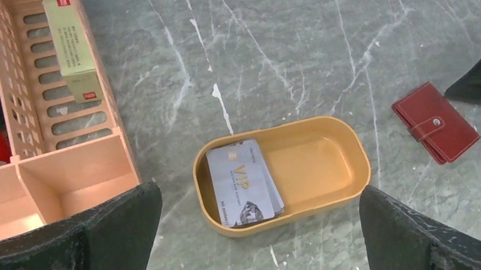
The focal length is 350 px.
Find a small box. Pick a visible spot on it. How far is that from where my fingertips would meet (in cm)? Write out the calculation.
Where the fingertips would meet: pixel (259, 190), depth ≈ 14.9 cm
Small box: pixel (71, 46), depth ≈ 36.5 cm
Forward = object depth - fingertip depth = 36.5 - 14.9 = 21.6 cm
Right of the fingertips ≈ -20.8 cm
Down from the fingertips ≈ -12.7 cm
Straight-line distance = √(forward² + right² + down²) = √(21.6² + (-20.8)² + (-12.7)²) = 32.6 cm
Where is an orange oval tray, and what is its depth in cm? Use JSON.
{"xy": [352, 159], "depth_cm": 41.3}
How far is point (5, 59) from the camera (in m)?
0.343
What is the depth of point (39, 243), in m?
0.080
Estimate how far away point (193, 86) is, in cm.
44.2
